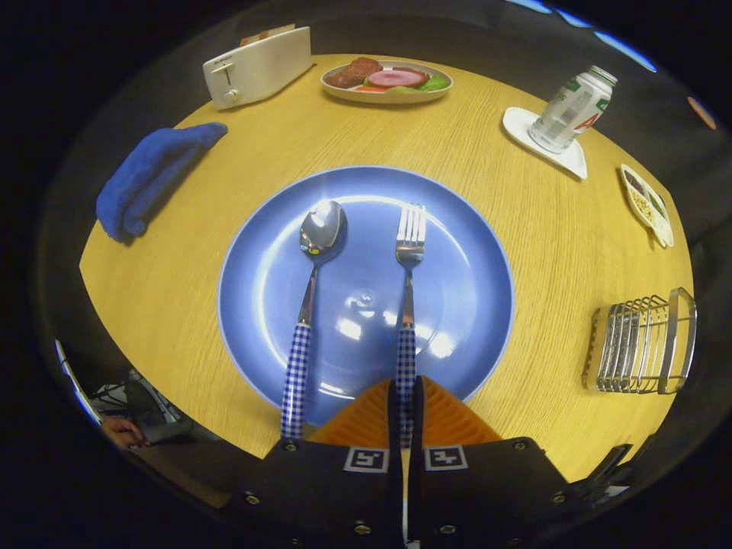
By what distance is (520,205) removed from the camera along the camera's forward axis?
20.9 centimetres

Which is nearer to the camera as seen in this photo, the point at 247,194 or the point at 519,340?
the point at 519,340

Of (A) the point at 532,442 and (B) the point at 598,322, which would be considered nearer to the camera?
(A) the point at 532,442

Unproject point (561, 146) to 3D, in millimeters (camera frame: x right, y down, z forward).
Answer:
(252, -210, 217)

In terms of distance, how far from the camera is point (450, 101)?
0.910 ft

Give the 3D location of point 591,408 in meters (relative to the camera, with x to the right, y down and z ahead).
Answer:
(0.222, 0.158, 0.137)

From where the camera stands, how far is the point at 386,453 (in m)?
0.062

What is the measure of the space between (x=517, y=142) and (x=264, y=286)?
0.350 m

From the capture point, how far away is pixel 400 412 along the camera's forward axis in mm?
113

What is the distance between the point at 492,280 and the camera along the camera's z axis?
0.540ft

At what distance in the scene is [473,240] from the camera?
179 millimetres

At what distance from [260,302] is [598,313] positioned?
0.303 meters

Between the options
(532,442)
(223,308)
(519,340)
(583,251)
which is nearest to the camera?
(532,442)

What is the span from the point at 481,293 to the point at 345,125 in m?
0.267

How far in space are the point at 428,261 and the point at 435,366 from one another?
0.289ft

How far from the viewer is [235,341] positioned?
145 millimetres

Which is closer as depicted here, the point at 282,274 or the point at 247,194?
the point at 282,274

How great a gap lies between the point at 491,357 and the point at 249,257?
0.615ft

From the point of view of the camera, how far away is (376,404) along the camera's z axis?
0.107 m

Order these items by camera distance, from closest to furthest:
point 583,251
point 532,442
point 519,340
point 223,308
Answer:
point 532,442 < point 223,308 < point 519,340 < point 583,251

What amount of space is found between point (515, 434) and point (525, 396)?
0.139 feet

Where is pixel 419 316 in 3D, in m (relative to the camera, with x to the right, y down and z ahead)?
(0.037, 0.034, 0.171)

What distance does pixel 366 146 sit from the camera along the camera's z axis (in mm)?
238
